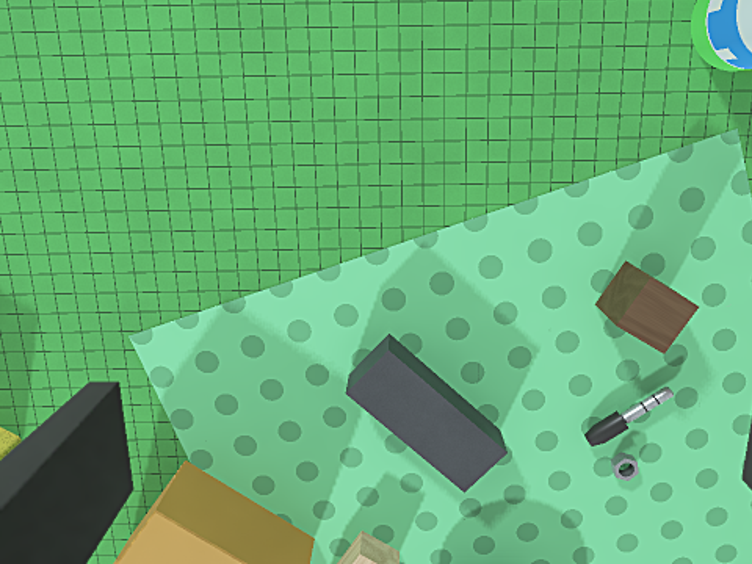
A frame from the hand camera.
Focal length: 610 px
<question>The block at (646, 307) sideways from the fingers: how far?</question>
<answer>114 millimetres to the right, approximately.</answer>
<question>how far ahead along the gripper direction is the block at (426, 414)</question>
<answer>Something like 185 millimetres.</answer>
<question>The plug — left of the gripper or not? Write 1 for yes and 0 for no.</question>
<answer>0</answer>
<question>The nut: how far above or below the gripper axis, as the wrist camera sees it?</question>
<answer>I'd say 148 millimetres down.</answer>
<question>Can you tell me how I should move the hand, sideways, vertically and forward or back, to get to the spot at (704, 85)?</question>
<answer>Should be 146 millimetres to the right, 62 millimetres up and 209 millimetres forward.</answer>
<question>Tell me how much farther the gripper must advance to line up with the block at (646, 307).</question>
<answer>Approximately 175 millimetres.</answer>
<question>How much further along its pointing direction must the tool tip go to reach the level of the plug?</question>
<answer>Something like 196 millimetres.</answer>
